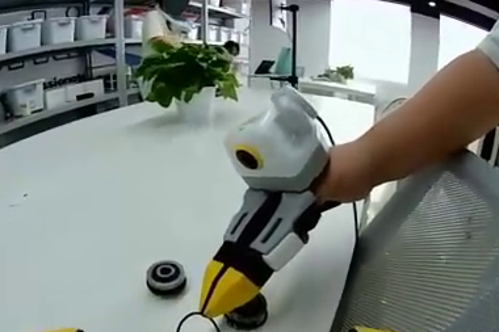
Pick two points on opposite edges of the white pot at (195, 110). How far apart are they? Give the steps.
Physical size ≈ 12.4 cm
Edge pixels: (176, 105), (212, 105)
Size in the image = 212 - 176 = 36 px
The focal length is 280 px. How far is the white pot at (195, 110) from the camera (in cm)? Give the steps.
Distance = focal length · physical size / size in the image = 280 · 12.4 / 36 = 96.4 cm
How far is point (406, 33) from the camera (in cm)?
360.0
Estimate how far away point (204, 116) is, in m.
0.94
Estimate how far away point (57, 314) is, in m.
0.24
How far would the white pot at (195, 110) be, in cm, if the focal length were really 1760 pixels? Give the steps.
Distance = focal length · physical size / size in the image = 1760 · 12.4 / 36 = 606.2 cm
